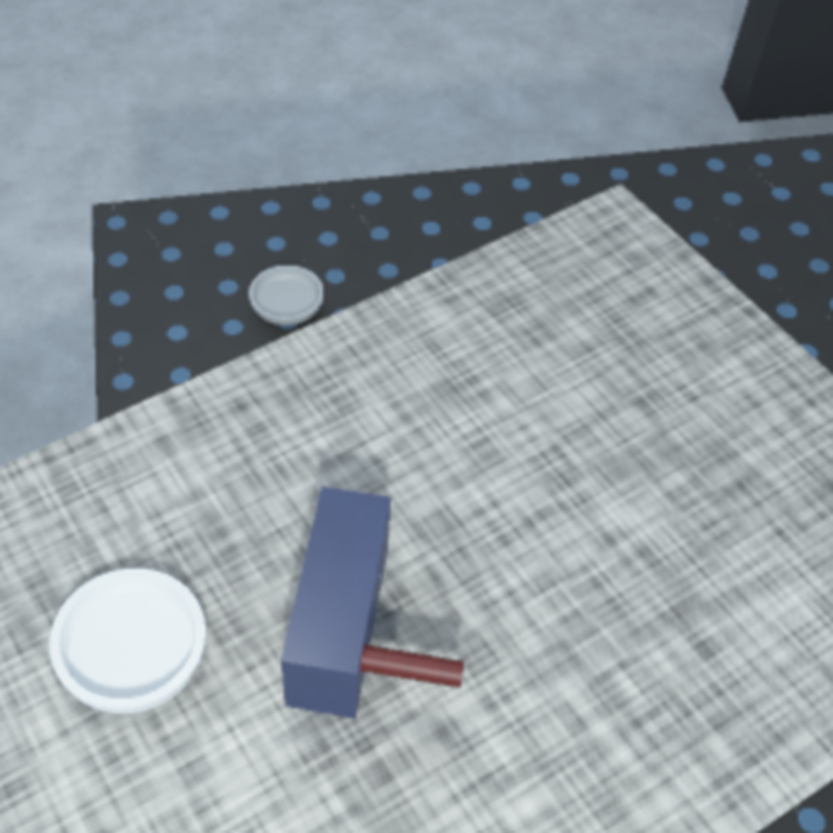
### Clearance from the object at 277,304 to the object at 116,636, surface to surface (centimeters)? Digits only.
21

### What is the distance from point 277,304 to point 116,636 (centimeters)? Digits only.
27

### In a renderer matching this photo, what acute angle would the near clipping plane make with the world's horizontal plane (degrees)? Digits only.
38

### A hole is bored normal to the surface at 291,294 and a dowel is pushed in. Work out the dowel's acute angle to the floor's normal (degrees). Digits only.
1

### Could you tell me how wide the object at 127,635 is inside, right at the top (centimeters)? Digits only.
7

